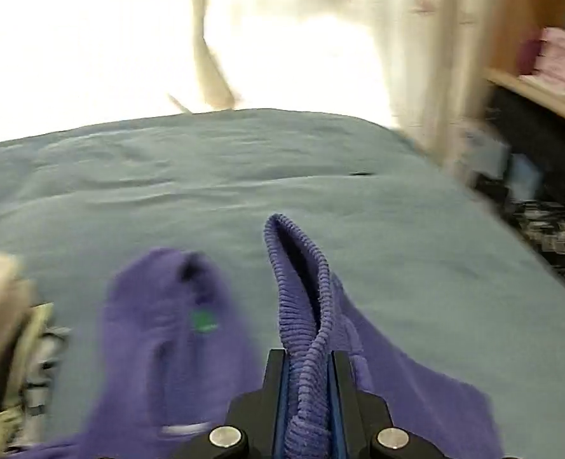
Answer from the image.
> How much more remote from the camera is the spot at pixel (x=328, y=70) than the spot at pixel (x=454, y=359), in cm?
71 cm
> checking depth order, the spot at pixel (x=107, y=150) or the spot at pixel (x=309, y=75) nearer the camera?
The spot at pixel (x=107, y=150)
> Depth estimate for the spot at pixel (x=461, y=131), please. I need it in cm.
124 cm
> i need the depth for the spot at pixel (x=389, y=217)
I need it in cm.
69 cm
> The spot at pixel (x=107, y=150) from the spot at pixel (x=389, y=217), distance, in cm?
66 cm
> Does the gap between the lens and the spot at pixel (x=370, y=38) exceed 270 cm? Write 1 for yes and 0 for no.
0
